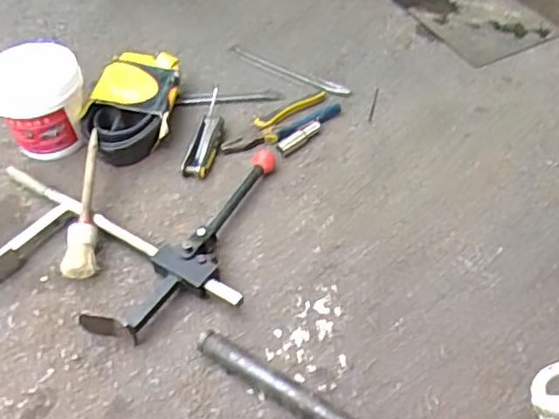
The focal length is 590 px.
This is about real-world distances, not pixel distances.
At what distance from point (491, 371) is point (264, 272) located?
283 millimetres

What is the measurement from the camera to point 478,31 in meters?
1.019

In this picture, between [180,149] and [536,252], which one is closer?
[536,252]

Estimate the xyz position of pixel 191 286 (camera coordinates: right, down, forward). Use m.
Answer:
(-0.102, 0.090, 0.683)

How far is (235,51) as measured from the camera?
3.313 ft

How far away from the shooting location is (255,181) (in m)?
0.815

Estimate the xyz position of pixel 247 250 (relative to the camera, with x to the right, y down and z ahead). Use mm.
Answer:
(-41, 53, 752)

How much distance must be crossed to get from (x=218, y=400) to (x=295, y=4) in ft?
2.479

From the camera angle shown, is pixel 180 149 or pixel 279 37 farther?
pixel 279 37

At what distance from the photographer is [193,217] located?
0.780 m

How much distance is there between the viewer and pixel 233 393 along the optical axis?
0.631 metres

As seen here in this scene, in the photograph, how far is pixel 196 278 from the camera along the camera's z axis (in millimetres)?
680

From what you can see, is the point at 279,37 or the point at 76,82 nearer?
the point at 76,82

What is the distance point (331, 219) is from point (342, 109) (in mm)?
206

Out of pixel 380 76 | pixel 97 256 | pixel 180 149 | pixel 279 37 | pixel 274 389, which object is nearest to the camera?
pixel 274 389

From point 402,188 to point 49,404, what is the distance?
508 millimetres

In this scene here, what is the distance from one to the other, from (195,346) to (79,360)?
13.0cm

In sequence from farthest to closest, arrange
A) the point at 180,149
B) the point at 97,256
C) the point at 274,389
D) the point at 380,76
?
the point at 380,76 > the point at 180,149 > the point at 97,256 > the point at 274,389

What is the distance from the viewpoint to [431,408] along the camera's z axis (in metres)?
0.615

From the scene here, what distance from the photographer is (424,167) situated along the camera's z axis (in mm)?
831

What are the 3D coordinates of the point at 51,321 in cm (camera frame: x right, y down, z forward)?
(-26.8, 13.2, 69.2)

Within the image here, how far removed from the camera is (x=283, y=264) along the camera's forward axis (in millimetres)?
737

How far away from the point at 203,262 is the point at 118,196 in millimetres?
196
